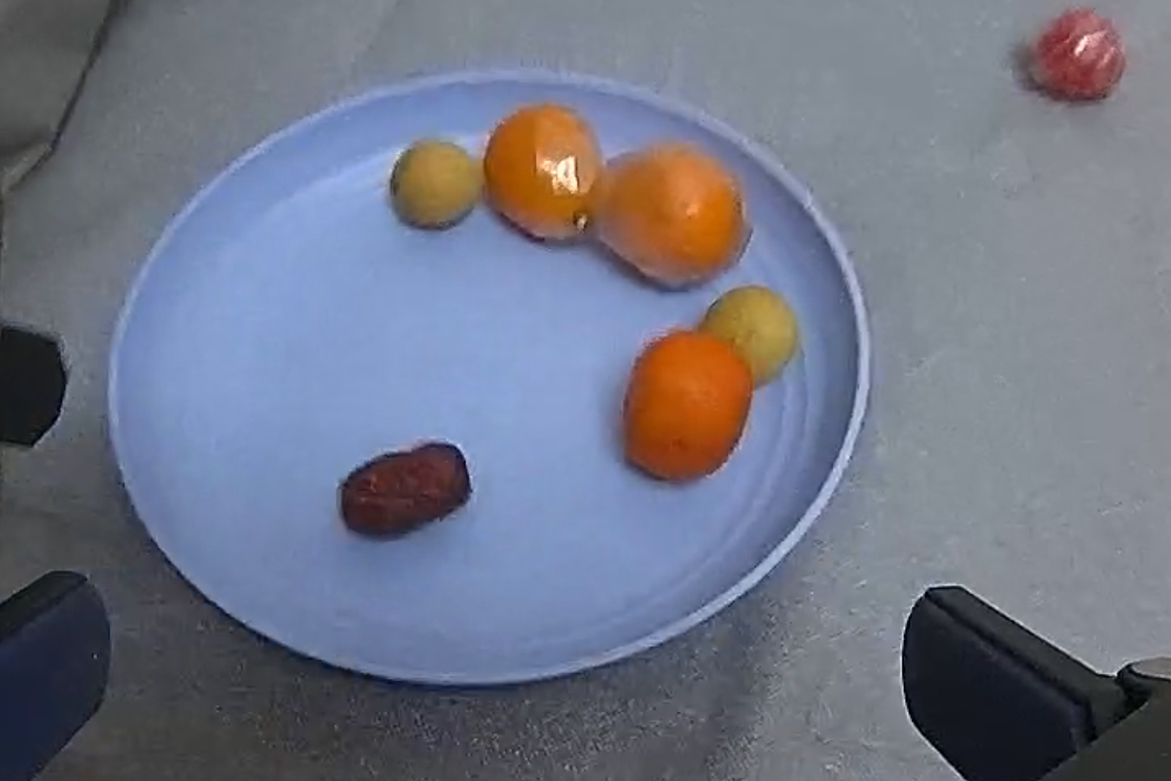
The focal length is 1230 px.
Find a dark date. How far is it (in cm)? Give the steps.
Position in the image: (414, 488)
Edges: (340, 512), (468, 469)
Span in the image = √((468 − 340)² + (512 − 469)²) = 135 px
Physical span ≈ 3.3 cm
Distance = focal length × physical span / span in the image = 1230 × 3.3 / 135 = 30.1 cm
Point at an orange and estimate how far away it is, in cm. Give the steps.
Position in the image: (686, 391)
Edges: (667, 479), (704, 333)
Span in the image = √((704 − 667)² + (479 − 333)²) = 151 px
Physical span ≈ 3.6 cm
Distance = focal length × physical span / span in the image = 1230 × 3.6 / 151 = 29.3 cm
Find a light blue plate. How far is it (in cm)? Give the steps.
Position in the image: (294, 338)
Edges: (110, 377), (866, 377)
Span in the image = 866 − 110 = 756 px
Physical span ≈ 19.9 cm
Distance = focal length × physical span / span in the image = 1230 × 19.9 / 756 = 32.4 cm
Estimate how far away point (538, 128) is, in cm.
35.5
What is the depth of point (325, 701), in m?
0.28
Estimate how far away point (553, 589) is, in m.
0.29
